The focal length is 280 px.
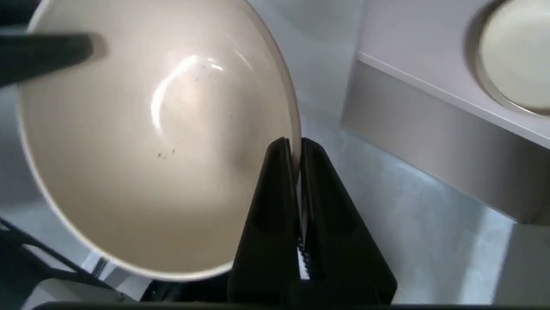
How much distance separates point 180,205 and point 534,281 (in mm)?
565

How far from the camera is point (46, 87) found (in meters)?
0.17

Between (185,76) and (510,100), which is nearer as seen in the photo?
(185,76)

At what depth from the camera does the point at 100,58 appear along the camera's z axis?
18.0cm

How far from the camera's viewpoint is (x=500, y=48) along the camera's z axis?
0.32 metres

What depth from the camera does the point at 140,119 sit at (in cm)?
19.8

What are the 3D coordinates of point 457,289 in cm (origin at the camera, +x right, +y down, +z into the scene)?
(40.3, 29.7, 61.3)

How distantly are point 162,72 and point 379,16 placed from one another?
0.949 ft

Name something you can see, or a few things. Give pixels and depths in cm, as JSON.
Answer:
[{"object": "round plate", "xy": [516, 52], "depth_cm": 31.4}]

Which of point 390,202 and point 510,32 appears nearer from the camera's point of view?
point 510,32

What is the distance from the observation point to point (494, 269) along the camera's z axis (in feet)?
1.96

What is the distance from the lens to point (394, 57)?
1.110 ft

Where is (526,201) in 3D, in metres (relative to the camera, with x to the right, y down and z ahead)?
(0.466, 0.086, 0.515)

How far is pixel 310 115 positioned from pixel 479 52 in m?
0.24

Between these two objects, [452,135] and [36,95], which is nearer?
[36,95]

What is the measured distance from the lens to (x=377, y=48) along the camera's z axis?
345 millimetres

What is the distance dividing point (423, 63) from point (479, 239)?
49.1cm

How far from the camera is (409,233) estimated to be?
2.139ft
